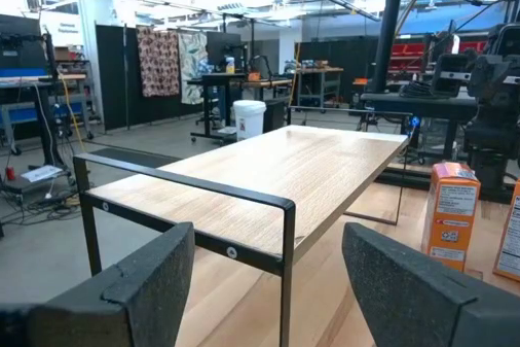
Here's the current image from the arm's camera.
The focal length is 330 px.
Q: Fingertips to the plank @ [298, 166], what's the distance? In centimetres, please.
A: Close to 25.5 centimetres.
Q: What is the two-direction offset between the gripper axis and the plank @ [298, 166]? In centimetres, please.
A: You'd move 5.2 centimetres to the right and 5.5 centimetres down.
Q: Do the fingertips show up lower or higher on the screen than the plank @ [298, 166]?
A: In the photo, the fingertips appear lower than the plank @ [298, 166].
